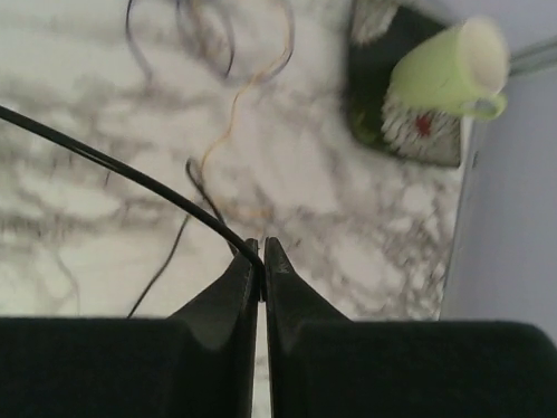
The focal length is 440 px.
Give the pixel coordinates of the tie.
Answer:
(77, 146)

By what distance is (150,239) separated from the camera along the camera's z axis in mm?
373

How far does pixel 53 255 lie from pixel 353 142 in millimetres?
329

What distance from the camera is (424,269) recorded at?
0.555 metres

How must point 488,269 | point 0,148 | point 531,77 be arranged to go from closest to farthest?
point 0,148 < point 488,269 < point 531,77

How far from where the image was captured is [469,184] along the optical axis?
654mm

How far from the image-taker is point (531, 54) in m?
0.660

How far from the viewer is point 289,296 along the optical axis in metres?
0.092

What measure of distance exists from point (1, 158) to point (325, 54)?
33.8 centimetres

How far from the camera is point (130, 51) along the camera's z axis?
371 millimetres

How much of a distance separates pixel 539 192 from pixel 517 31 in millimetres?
245

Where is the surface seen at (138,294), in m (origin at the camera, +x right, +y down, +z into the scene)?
(-0.117, 0.071, 0.366)

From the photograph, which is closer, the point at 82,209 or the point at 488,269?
the point at 82,209

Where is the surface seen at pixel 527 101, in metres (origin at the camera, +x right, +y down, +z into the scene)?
(0.378, -0.164, 0.663)

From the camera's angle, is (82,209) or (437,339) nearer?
(437,339)

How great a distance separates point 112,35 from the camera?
1.193 ft

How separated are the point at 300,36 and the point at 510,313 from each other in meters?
0.437

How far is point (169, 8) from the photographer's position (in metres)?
0.392
